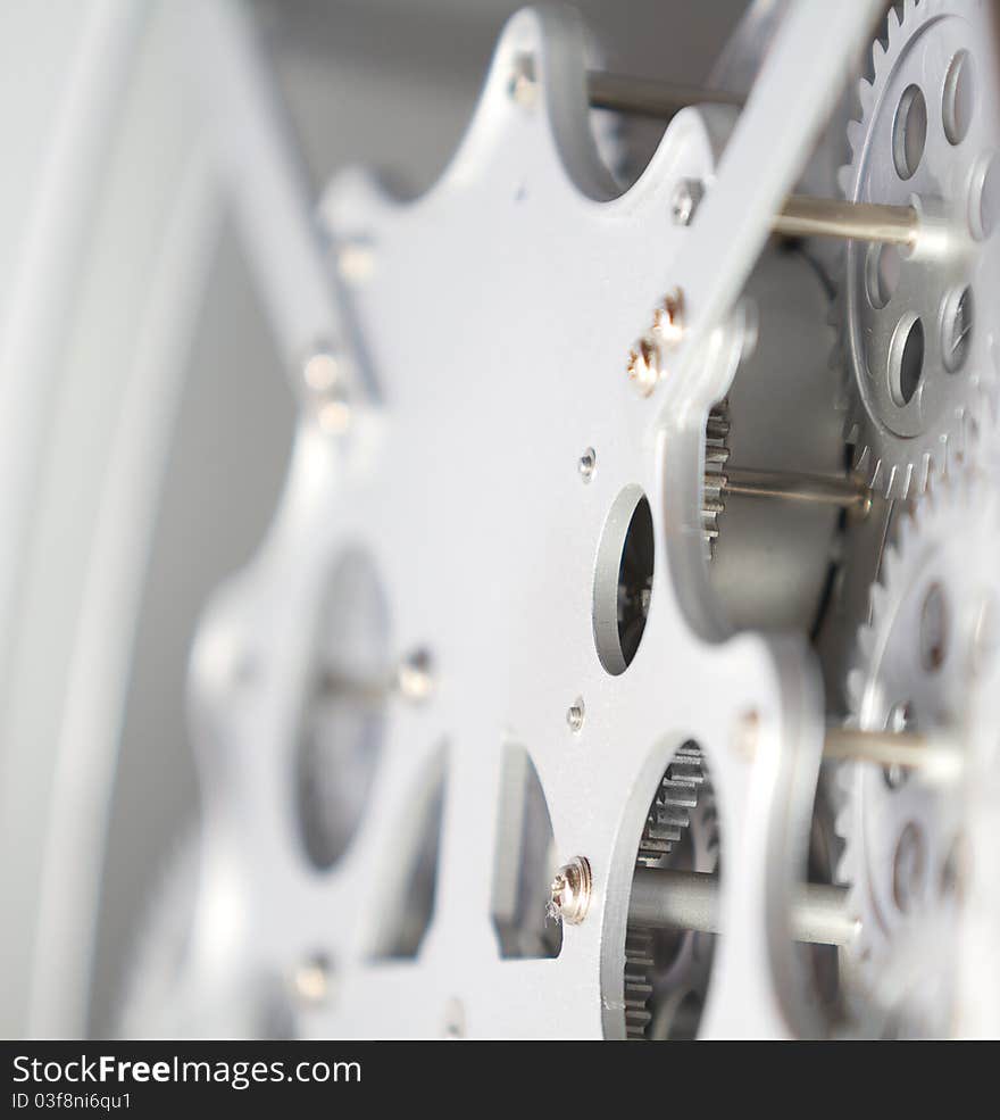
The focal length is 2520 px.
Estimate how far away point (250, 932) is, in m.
0.401
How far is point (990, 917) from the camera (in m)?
0.252
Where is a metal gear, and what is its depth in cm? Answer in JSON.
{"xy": [914, 697], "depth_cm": 27.8}
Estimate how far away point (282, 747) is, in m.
0.404
